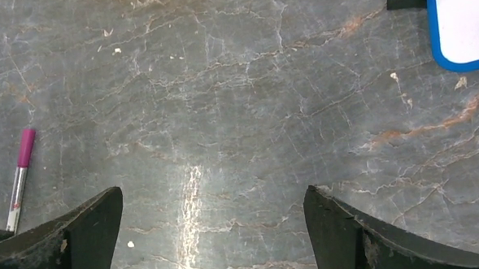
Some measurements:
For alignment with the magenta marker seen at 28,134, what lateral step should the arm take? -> 210 millimetres to the left
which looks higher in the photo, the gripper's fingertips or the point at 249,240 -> the gripper's fingertips
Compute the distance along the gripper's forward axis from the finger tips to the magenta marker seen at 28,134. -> about 168 millimetres
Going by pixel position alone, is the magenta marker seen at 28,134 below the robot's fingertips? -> no
